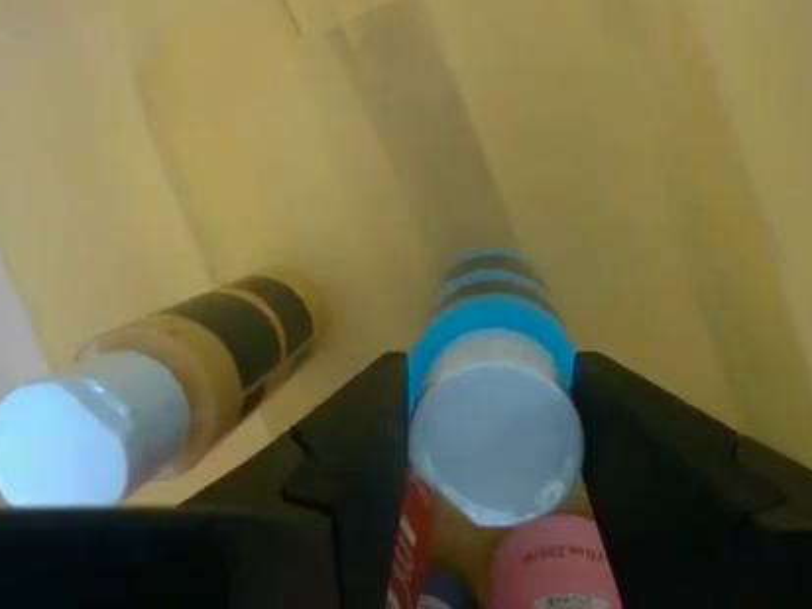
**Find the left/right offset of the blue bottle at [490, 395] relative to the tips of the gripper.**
Left by 3 mm

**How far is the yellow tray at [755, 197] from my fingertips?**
115 mm

